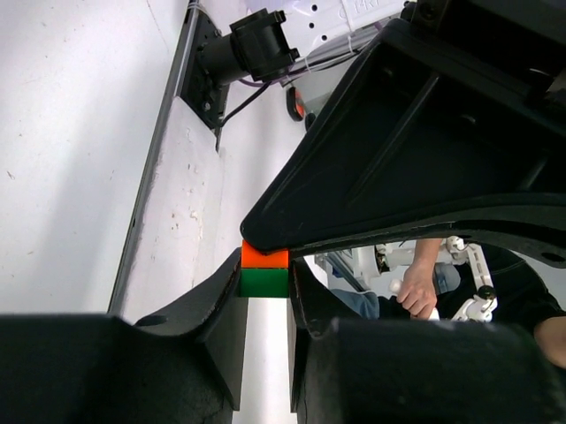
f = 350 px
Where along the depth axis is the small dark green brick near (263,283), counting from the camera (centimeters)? 10.2 centimeters
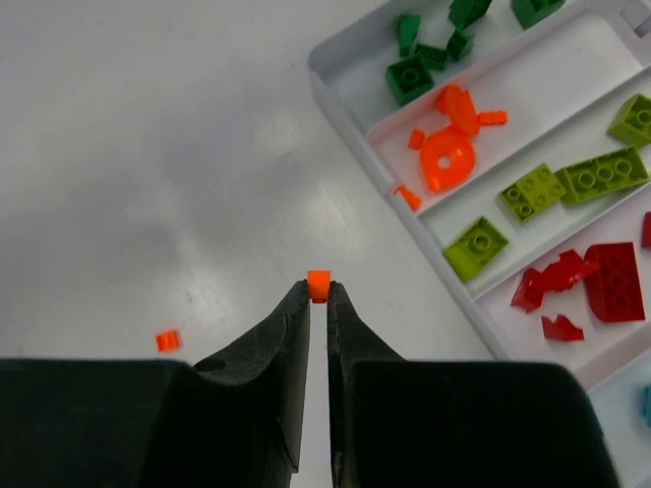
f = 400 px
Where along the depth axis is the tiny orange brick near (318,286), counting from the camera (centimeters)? 14.6 centimeters
